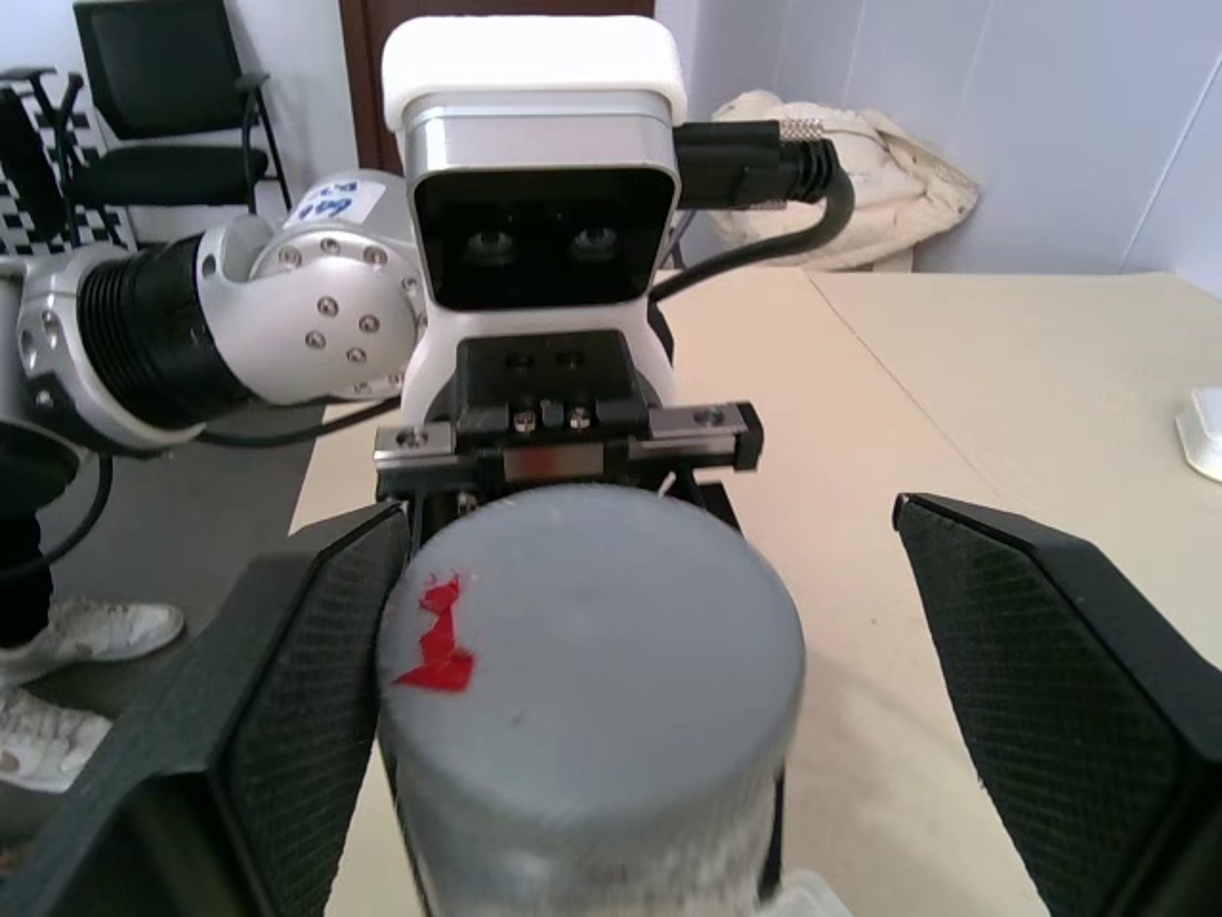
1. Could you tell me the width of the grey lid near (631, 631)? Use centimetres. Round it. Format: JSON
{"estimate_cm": 5}
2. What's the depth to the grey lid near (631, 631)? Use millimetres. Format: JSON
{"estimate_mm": 85}
